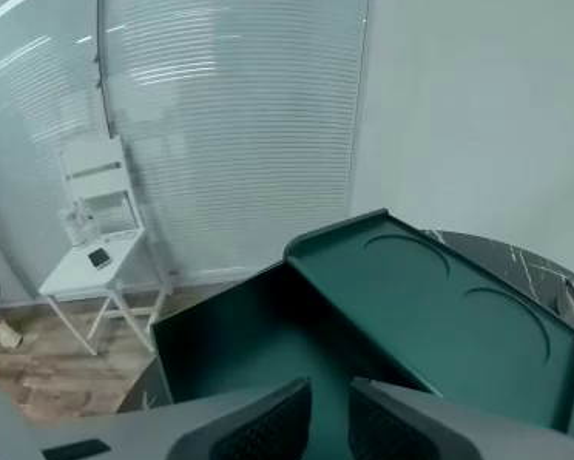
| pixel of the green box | x=224, y=324 |
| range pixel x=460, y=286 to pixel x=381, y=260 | 7.3 cm |
